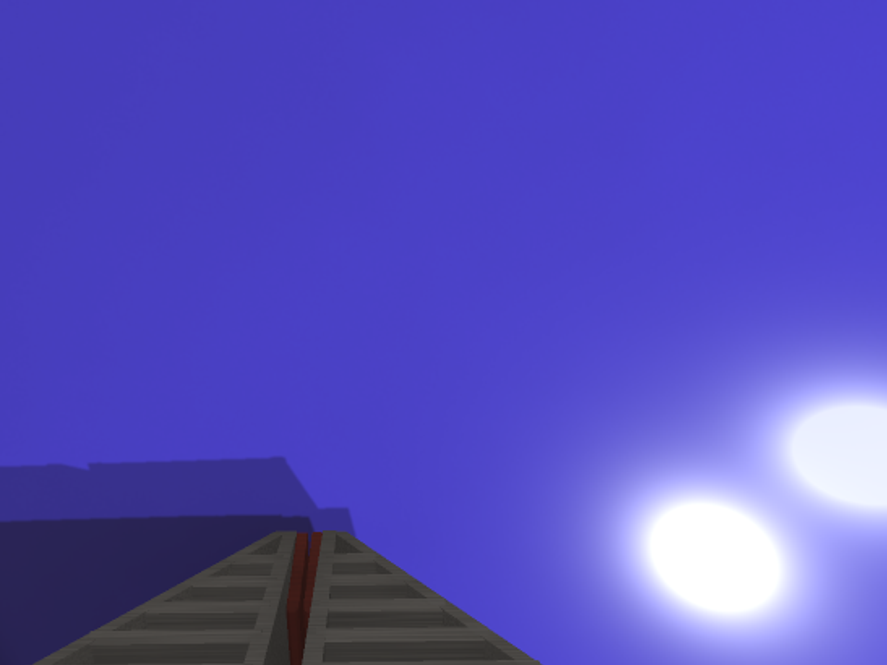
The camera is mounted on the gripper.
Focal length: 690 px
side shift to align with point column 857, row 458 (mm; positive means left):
-100
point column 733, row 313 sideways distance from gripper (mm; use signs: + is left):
-76
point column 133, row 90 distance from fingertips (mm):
88
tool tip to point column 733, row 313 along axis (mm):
23
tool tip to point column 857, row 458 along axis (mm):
14
